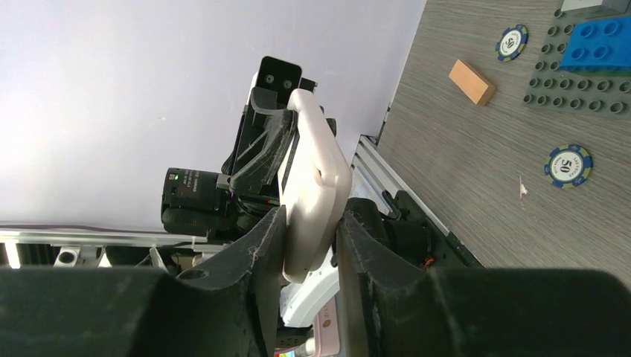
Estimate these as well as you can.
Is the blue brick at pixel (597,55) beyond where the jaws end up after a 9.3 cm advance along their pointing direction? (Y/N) Y
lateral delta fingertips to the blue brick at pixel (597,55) right: 205 mm
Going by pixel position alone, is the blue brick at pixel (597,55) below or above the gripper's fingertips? above
